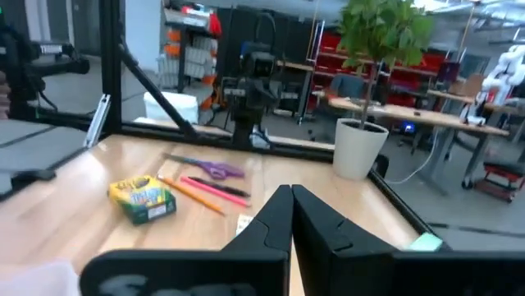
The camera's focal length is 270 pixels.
(1) The orange pencil within 20 centimetres of the fingers' ends?
Solution: no
(2) What's the depth of the black pen in this frame? Say it as you would aloud.
Solution: fifty-five centimetres
(3) What is the lateral distance, with direction, from the gripper tips to the black pen? Say it as you would aloud.
Solution: left: eight centimetres
